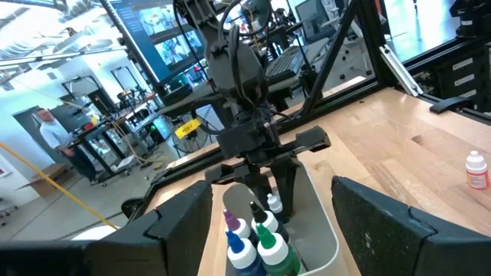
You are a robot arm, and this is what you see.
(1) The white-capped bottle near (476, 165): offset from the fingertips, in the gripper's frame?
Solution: 25.3 cm to the right, then 6.9 cm down, then 16.1 cm forward
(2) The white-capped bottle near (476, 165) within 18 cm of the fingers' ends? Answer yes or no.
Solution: no
